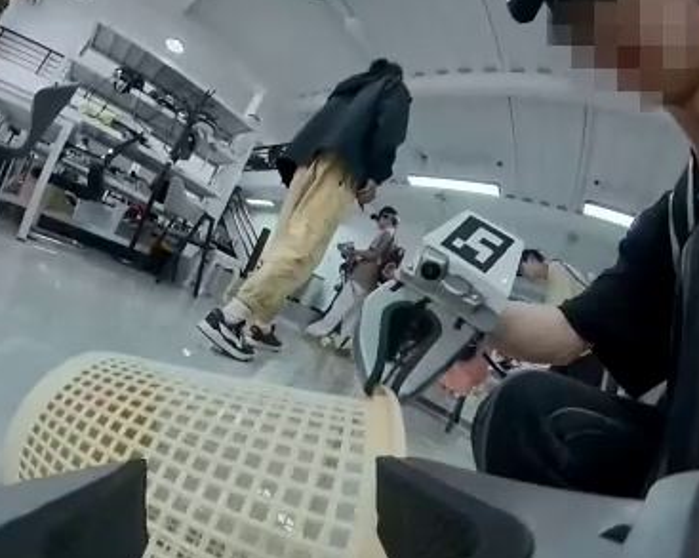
Query: Give me the range from the camera to the spot at pixel (46, 214).
1: 0.97 m
2: 1.46 m
Result: 2
Query: Is the spot at pixel (471, 88) nearer the camera than the spot at pixel (279, 77) is?
1: No
2: Yes
Result: 2
Query: I'd like the distance from the camera to the spot at pixel (151, 155).
1: 2.07 m
2: 3.35 m
Result: 1
Query: Okay, the spot at pixel (515, 263) versus the spot at pixel (151, 69): which one's closer to the camera?
1: the spot at pixel (515, 263)
2: the spot at pixel (151, 69)
Result: 1
Query: How far from the camera would you say the spot at pixel (442, 122) is?
1: 1.91 m
2: 1.08 m
3: 0.62 m
4: 3.35 m
Result: 4
Query: How far is it from the spot at pixel (515, 263) over to the spot at pixel (151, 69)?
1: 0.73 m
2: 1.56 m
3: 7.16 m
4: 3.35 m
Result: 4
Query: How far is it from the spot at pixel (442, 122) over to the spot at pixel (46, 214)?
1: 4.08 m
2: 6.81 m
Result: 1
